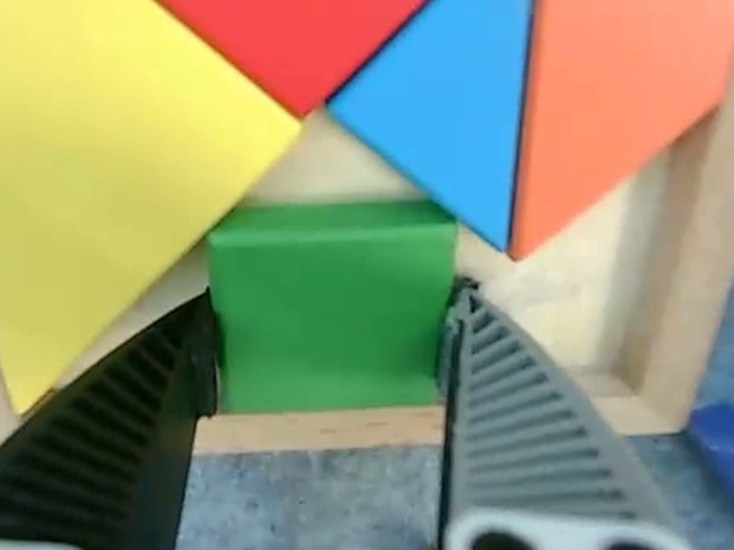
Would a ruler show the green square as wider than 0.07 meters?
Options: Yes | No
No
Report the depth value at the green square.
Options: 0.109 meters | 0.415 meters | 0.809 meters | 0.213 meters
0.109 meters
